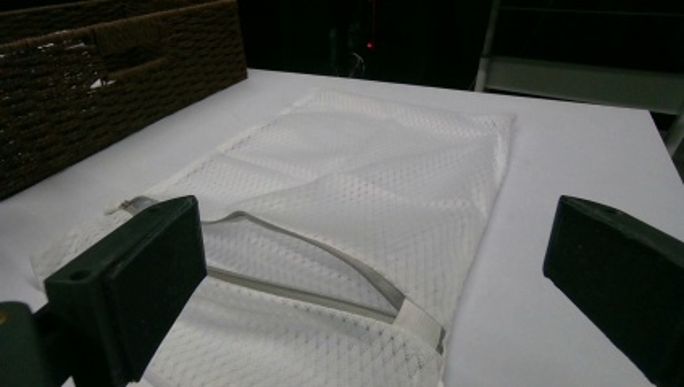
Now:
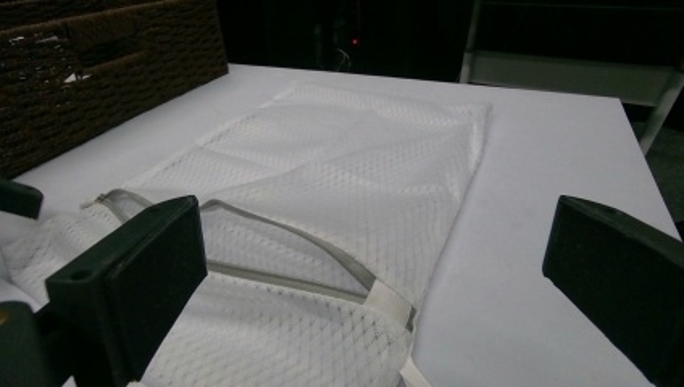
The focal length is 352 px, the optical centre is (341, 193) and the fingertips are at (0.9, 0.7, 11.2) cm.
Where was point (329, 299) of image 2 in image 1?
[358, 317]
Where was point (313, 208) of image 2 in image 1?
[338, 221]
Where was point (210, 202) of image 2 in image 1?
[235, 213]
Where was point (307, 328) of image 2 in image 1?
[334, 346]
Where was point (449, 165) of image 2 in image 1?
[475, 179]
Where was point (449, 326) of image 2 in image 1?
[480, 349]
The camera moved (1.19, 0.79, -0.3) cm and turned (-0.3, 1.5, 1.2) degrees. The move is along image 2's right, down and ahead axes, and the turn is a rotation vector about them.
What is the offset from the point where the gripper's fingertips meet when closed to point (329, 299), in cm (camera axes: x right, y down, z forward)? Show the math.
Same point in image 1: (358, 317)
Lens distortion: small
Without the rotation = (358, 317) rotated by (0.3, -1.5, -1.2) degrees = (351, 315)
Disparity in x = 351 - 329 = 22 px
Pixels from centre = 351 - 341 = 10 px
Depth = (focal length · move right - pixels from centre · move ahead) / disparity = (352 · 1.19 - 10 · (-0.3)) / 22 = (418.88 - (-3)) / 22 = 421.88 / 22 = 19.2 cm
Right of the camera = (x - centre x) · depth / focal length = (329 - 341) · 19.2 / 352 = -0.7 cm
Down from the camera = (y - centre y) · depth / focal length = (299 - 193) · 19.2 / 352 = 5.8 cm
From the fingertips = (right, down, depth) - fingertips = (-0.7, 5.8, 19.2) - (0.9, 0.7, 11.2) = (-1.6, 5.1, 8.0) cm
Is that point where the fingertips would close? no
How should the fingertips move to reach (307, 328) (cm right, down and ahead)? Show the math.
Same point in image 1: (334, 346)
Lens distortion: small
Without the rotation = (334, 346) rotated by (0.3, -1.5, -1.2) degrees = (328, 344)
Disparity in x = 328 - 307 = 21 px
Pixels from centre = 328 - 341 = -13 px
Depth = (focal length · move right - pixels from centre · move ahead) / disparity = (352 · 1.19 - (-13) · (-0.3)) / 21 = (418.88 - 3.9) / 21 = 414.98 / 21 = 19.8 cm
Right of the camera = (x - centre x) · depth / focal length = (307 - 341) · 19.8 / 352 = -1.9 cm
Down from the camera = (y - centre y) · depth / focal length = (328 - 193) · 19.8 / 352 = 7.6 cm
From the fingertips = (right, down, depth) - fingertips = (-1.9, 7.6, 19.8) - (0.9, 0.7, 11.2) = (-2.8, 6.9, 8.6) cm
Is that point where the fingertips would close? no
